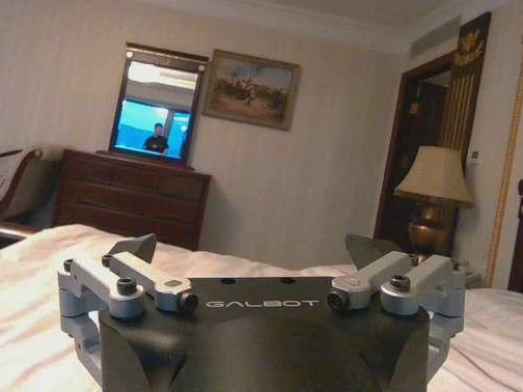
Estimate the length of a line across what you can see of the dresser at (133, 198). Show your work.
True size ≈ 110.7 cm
Endpoints: (58, 185), (204, 211)
Size in pixels = √((204 - 58)² + (211 - 185)²) = 148 px
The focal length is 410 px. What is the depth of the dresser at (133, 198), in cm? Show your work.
Distance from the camera = focal length · true size / size in pixels = 410 · 110.7 / 148 = 306.7 cm
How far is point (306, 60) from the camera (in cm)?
369.9
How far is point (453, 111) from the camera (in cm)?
274.9
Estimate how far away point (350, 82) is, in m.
3.72
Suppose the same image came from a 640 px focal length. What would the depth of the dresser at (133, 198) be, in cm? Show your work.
Distance from the camera = focal length · true size / size in pixels = 640 · 110.7 / 148 = 478.7 cm
